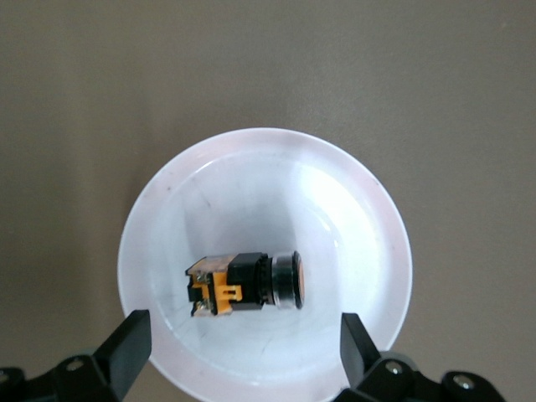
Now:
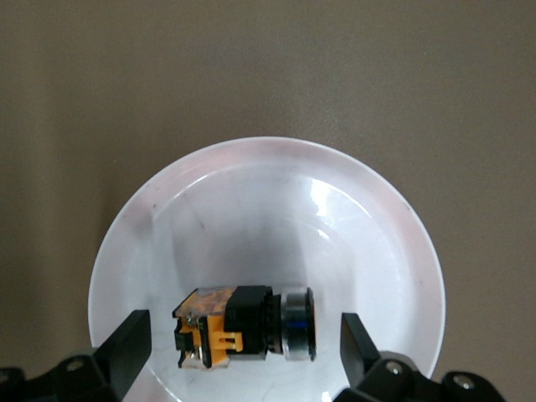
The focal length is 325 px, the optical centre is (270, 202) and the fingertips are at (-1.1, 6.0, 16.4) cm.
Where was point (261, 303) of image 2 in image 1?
[256, 263]
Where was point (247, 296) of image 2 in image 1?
[245, 259]
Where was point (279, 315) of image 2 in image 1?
[270, 272]
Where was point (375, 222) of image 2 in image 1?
[353, 198]
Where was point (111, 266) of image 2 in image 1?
[135, 241]
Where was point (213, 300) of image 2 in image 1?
[218, 263]
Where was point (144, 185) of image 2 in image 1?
[160, 171]
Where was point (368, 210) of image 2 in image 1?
[347, 188]
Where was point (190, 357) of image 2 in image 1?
[200, 308]
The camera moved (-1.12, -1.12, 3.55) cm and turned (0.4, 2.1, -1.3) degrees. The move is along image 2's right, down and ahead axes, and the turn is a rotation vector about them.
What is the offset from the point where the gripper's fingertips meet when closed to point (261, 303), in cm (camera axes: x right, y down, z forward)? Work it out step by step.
In image 1: (256, 263)
Lens distortion: small
Without the rotation = (256, 263) rotated by (-0.4, -2.1, 1.3) degrees = (243, 265)
Disparity in y = 265 − 303 = -38 px
Pixels from centre = 265 − 202 = 63 px
Depth = (focal length × move down − pixels from centre × move ahead) / disparity = (325 × (-1.12) − 63 × 3.55) / (-38) = (-364 − 223.65) / (-38) = -587.65 / (-38) = 15.5 cm
Right of the camera = (x − centre x) × depth / focal length = (261 − 270) × 15.5 / 325 = -0.4 cm
Down from the camera = (y − centre y) × depth / focal length = (303 − 202) × 15.5 / 325 = 4.8 cm
From the fingertips = (right, down, depth) − fingertips = (-0.4, 4.8, 15.5) − (-1.1, 6.0, 16.4) = (0.7, -1.2, -0.9) cm
If I closed now, would that point be between the fingertips? maybe
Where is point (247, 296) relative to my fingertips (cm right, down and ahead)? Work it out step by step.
In image 1: (245, 259)
Lens distortion: small
Without the rotation = (245, 259) rotated by (-0.4, -2.1, 1.3) degrees = (232, 261)
Disparity in y = 261 − 296 = -35 px
Pixels from centre = 261 − 202 = 59 px
Depth = (focal length × move down − pixels from centre × move ahead) / disparity = (325 × (-1.12) − 59 × 3.55) / (-35) = (-364 − 209.45) / (-35) = -573.45 / (-35) = 16.4 cm
Right of the camera = (x − centre x) × depth / focal length = (247 − 270) × 16.4 / 325 = -1.2 cm
Down from the camera = (y − centre y) × depth / focal length = (296 − 202) × 16.4 / 325 = 4.7 cm
From the fingertips = (right, down, depth) − fingertips = (-1.2, 4.7, 16.4) − (-1.1, 6.0, 16.4) = (-0.1, -1.3, 0.0) cm
If I closed now, would that point be between the fingertips? maybe
